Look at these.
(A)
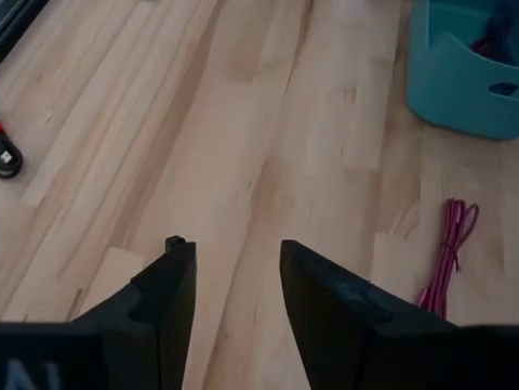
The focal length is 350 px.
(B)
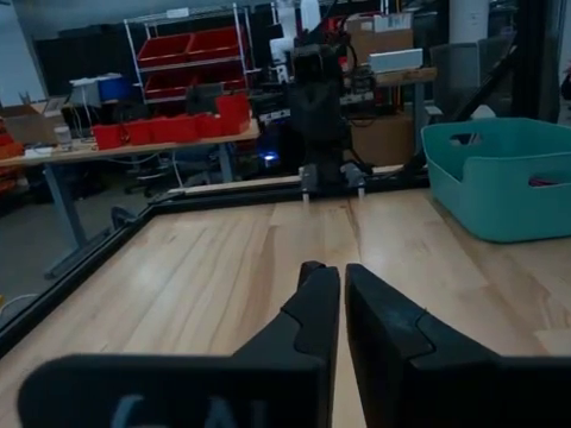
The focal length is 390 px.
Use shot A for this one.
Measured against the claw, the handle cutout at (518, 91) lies right.
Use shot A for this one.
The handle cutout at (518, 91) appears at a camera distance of thirty-eight centimetres.
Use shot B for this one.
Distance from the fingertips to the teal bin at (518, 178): forty-three centimetres.
